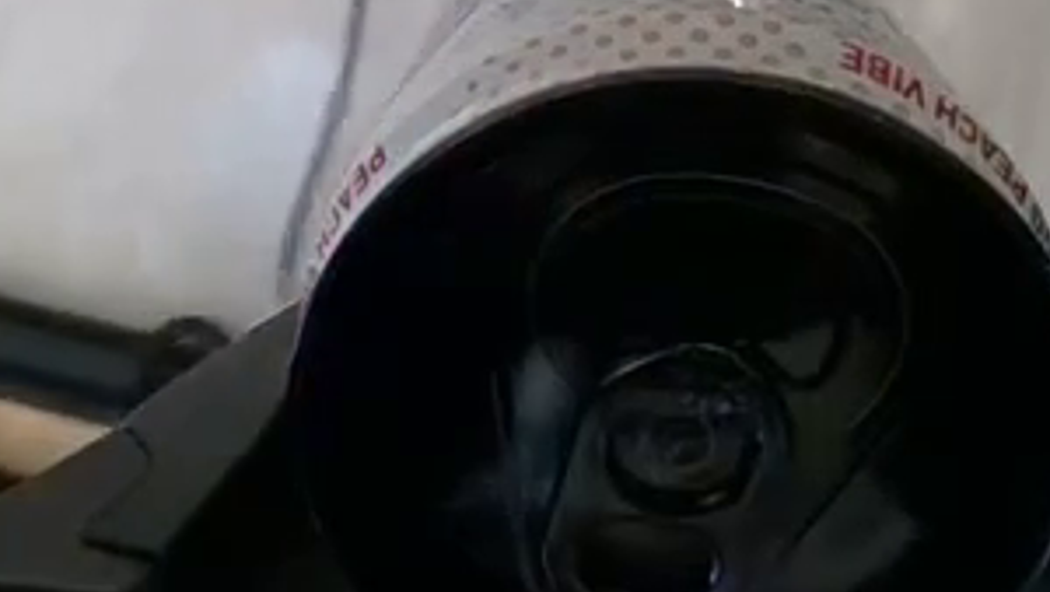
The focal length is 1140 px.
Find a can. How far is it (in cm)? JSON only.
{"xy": [687, 390], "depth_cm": 8.1}
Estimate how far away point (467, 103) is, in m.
0.079
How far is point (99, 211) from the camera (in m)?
0.319
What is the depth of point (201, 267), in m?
0.323
